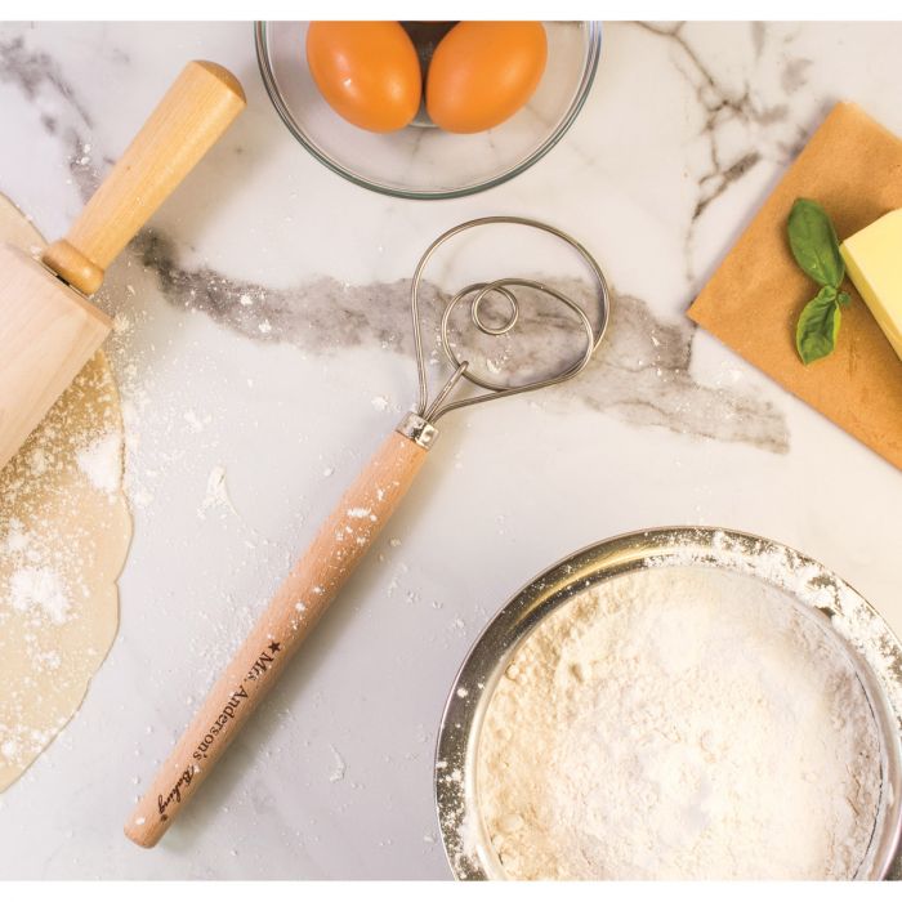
**Question:** please estimate depth for the clear glass bowl near (428, 143)
(Unit: m)
**Answer:** 0.548 m

**Question:** The spot at pixel (540, 320) is how far from the camera? (Unit: m)
**Answer:** 0.558 m

**Question:** What's the distance from my viewpoint to the spot at pixel (861, 148)? (Unit: m)
**Answer:** 0.547 m

**Question:** In this picture, how far from the camera is the stainless steel wire whisk head? (Unit: m)
**Answer:** 0.552 m

**Question:** In the actual world, the dough whisk near (357, 521) is how far from the clear glass bowl near (428, 143)? (Unit: m)
**Answer:** 0.165 m

